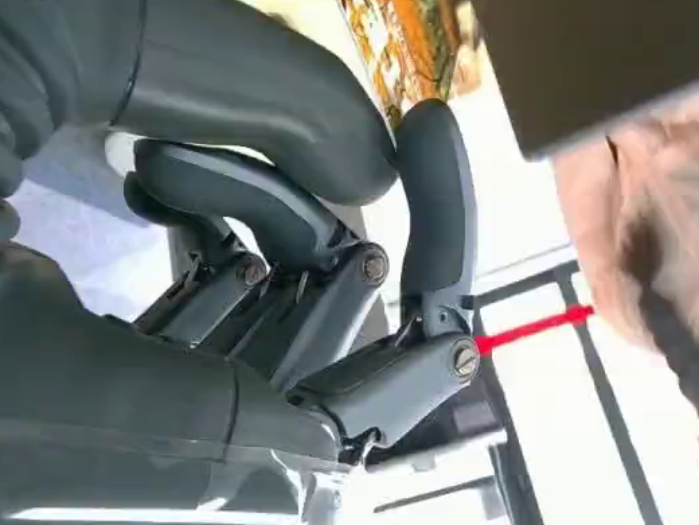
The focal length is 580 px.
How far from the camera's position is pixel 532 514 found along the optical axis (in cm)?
291.5

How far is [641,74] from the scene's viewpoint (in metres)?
0.213

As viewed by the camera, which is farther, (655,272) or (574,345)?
(574,345)

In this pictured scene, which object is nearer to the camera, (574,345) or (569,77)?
(569,77)

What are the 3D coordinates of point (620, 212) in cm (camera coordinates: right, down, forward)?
(39.2, -7.3, 79.9)

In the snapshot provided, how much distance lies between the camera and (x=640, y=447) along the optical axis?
2.998 m

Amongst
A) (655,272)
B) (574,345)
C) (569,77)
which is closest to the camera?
(569,77)

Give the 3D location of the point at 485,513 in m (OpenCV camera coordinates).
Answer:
(0.734, 1.342, 3.079)

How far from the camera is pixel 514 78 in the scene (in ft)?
0.823

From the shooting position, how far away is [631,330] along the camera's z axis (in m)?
0.820

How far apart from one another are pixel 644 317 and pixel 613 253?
101mm

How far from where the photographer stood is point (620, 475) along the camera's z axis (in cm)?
296.3

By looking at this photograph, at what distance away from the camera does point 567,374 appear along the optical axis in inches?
129.03

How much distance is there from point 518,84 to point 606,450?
3279 millimetres

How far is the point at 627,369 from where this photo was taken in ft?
10.363

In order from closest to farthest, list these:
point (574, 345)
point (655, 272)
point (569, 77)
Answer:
1. point (569, 77)
2. point (655, 272)
3. point (574, 345)

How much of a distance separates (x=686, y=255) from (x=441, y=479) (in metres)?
2.881

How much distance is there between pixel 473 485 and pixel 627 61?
126.81 inches

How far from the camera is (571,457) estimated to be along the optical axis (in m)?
3.106

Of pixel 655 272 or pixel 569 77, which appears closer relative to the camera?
pixel 569 77

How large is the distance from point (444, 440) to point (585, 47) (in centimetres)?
86.0

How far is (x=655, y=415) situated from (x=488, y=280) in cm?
117.8

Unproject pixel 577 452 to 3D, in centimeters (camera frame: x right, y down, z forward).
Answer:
(125.6, 105.0, 310.4)
